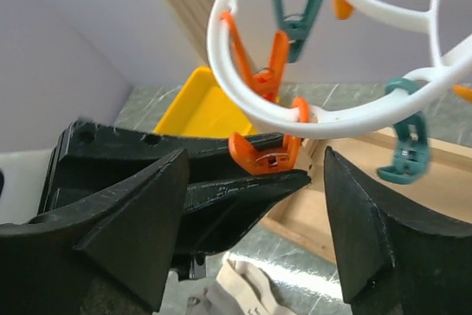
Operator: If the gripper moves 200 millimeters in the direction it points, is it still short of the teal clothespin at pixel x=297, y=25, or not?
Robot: nope
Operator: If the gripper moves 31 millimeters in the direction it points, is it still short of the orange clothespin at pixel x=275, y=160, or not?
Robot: nope
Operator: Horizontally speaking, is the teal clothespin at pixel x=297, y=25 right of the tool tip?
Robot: yep
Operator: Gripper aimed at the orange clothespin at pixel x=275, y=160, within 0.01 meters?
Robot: nope
